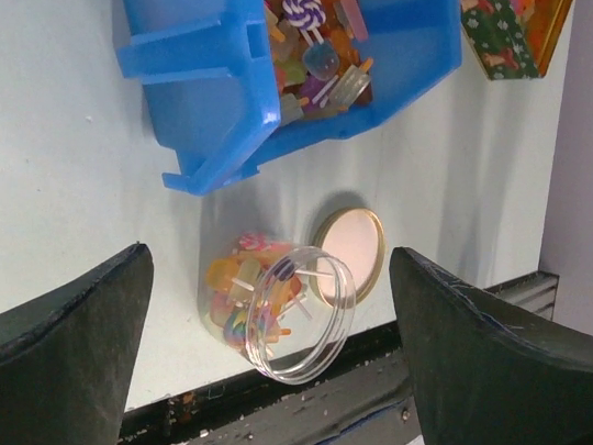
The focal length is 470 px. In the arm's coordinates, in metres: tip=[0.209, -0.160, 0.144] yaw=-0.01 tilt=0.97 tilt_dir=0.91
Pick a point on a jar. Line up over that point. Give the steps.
Jar: pixel (267, 314)
Spot straight below the gripper: (98, 201)
Gap right in the image: about 0.083 m
Gap up in the image: about -0.075 m
Image right, in the arm's axes = (cos(yaw), sin(yaw)) = (cos(-0.01), sin(-0.01)) = (1.000, -0.010)
Image up, in the arm's axes = (-sin(yaw), cos(yaw)) = (0.010, 1.000)
Move = gap right * image right + gap up * image up = 0.083 * (1.000, -0.010) + (-0.075) * (0.010, 1.000) = (0.082, -0.076) m
New position = tip + move = (0.209, -0.160) + (0.082, -0.076) = (0.291, -0.236) m
Distance to move = sqrt(0.082^2 + (-0.076)^2) = 0.112 m
Lined up to begin with (within 0.02 m)? 0.112 >= 0.02, so no
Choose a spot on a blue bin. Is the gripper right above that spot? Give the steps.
Blue bin: pixel (196, 56)
Spot straight below the gripper: (98, 201)
Gap right in the image: about 0.012 m
Gap up in the image: about 0.068 m
Image right, in the arm's axes = (cos(yaw), sin(yaw)) = (cos(-0.01), sin(-0.01)) = (1.000, -0.010)
Image up, in the arm's axes = (-sin(yaw), cos(yaw)) = (0.010, 1.000)
Move = gap right * image right + gap up * image up = 0.012 * (1.000, -0.010) + 0.068 * (0.010, 1.000) = (0.013, 0.068) m
New position = tip + move = (0.209, -0.160) + (0.013, 0.068) = (0.222, -0.092) m
Distance to move = sqrt(0.013^2 + 0.068^2) = 0.069 m
Lined up (within 0.02 m)? 0.069 >= 0.02, so no
